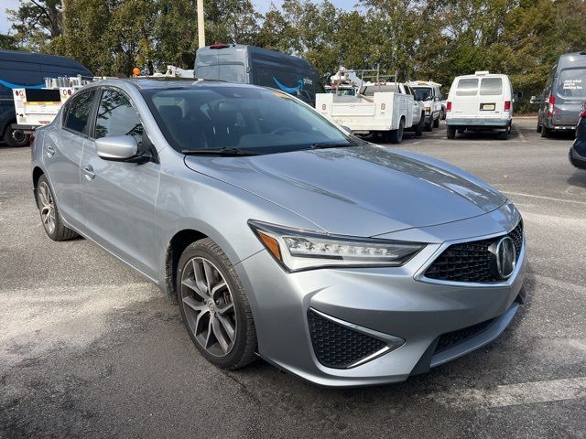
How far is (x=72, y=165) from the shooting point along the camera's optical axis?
4.08 metres

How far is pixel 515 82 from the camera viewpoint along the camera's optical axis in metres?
31.5

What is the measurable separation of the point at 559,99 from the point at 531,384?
14.3m

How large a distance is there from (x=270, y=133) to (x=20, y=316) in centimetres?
215

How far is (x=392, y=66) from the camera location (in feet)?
101

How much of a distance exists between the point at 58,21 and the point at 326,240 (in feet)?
145

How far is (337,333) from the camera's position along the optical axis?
217 cm

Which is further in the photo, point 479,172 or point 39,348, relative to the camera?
point 479,172

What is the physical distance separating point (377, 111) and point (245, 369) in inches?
461

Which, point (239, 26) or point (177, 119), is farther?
point (239, 26)

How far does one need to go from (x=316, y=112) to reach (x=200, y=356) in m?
2.35

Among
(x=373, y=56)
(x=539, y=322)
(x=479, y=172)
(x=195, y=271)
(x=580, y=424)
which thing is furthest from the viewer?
(x=373, y=56)

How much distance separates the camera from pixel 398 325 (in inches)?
84.6

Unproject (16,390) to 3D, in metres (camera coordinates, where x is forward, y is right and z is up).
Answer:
(2.59, -1.44, -0.89)

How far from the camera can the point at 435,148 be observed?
13.7 meters

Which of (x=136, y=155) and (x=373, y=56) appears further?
(x=373, y=56)

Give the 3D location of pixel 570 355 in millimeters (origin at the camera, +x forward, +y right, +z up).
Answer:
(2865, 1599, -782)

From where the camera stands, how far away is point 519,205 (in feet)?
21.5

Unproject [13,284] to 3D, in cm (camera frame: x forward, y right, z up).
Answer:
(402, -226, -53)

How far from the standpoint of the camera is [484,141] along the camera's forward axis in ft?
52.1

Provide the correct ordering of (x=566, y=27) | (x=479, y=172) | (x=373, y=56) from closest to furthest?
1. (x=479, y=172)
2. (x=373, y=56)
3. (x=566, y=27)

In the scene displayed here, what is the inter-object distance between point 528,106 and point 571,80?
20.7 meters

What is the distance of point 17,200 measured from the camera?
706cm
